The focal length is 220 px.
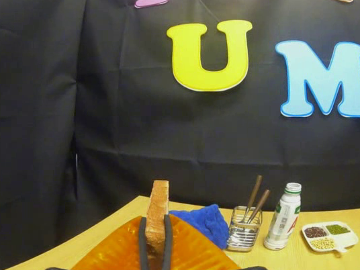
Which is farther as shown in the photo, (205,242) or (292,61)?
(292,61)

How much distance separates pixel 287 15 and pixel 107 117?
2.765ft

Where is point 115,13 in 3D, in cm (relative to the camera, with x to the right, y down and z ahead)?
(-28.0, -64.4, 83.3)

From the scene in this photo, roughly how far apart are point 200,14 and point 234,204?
2.663 feet

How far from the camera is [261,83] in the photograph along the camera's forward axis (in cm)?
67.4

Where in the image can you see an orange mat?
[124,252]

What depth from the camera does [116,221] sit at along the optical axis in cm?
59.1

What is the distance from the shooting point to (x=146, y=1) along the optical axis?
0.792 meters

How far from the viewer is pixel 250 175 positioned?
699 millimetres

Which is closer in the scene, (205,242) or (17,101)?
(205,242)

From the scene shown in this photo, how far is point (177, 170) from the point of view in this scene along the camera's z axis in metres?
0.779

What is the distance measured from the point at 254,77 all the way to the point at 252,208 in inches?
18.38

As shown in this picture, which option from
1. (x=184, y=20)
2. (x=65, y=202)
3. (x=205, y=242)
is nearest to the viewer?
(x=205, y=242)

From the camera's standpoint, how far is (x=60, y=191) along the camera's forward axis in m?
0.857

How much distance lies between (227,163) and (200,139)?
0.431 ft

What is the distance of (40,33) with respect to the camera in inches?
26.92

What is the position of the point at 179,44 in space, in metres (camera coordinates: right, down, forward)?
(0.005, -0.386, 0.752)

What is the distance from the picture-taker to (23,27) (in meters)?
0.605
